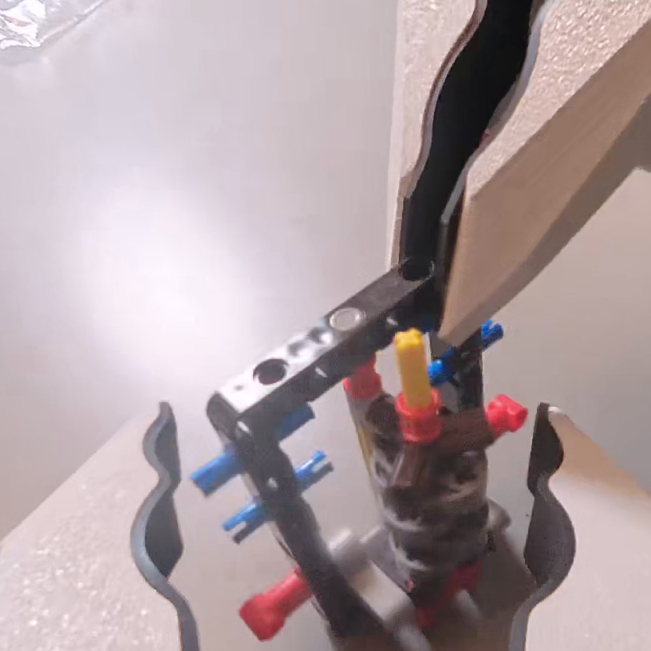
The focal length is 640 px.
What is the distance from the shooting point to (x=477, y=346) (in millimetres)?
125

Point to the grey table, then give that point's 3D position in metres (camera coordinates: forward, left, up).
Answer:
(7, 214), at (0.319, 0.144, 0.045)

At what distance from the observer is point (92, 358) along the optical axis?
0.244m

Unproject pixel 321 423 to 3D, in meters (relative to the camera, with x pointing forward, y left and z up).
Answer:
(0.207, 0.001, -0.034)

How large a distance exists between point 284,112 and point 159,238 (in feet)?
0.327

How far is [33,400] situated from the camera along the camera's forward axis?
23.4cm

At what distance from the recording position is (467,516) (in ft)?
0.430

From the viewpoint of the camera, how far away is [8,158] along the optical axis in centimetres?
35.4

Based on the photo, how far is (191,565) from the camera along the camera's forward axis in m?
0.178

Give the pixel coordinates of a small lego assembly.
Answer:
[363,471]

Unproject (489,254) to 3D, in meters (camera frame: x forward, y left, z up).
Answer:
(0.109, -0.027, 0.010)

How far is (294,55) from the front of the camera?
38.2 cm

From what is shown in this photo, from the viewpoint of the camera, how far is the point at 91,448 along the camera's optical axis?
21.4 centimetres
